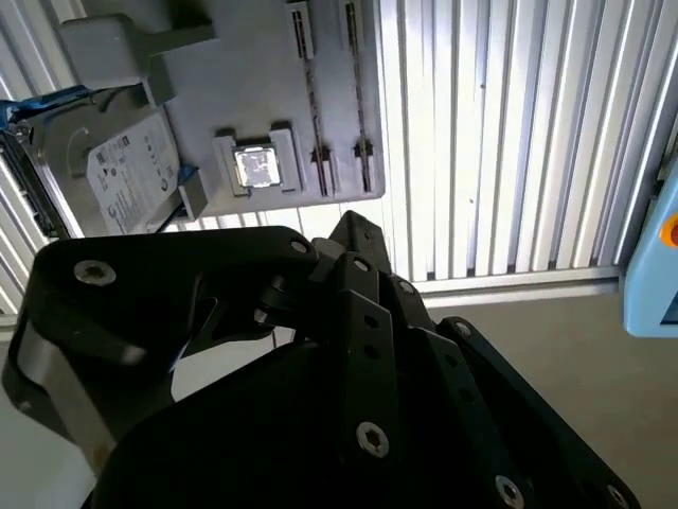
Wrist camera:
> How far should the jaws open to grab the processor chip?
Approx. 0.034 m.
> Tell me the distance from the viewpoint to the processor chip.
Approx. 0.347 m.
> I want the one farther from the camera, the fixture tray or the hard drive.
The fixture tray.
